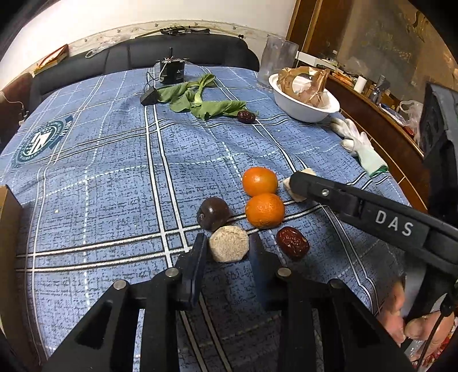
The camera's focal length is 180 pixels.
As the crow flies, the white bowl at (300,106) to the red date at (292,242) is 232mm.
A gripper closing on the dark round fruit needs an opening of about 26mm.
The white bowl is at a depth of 250mm.
The camera sees the red date at a depth of 126mm.
Comparing the dark round fruit and the blue checked tablecloth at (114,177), the more distant object is the blue checked tablecloth.
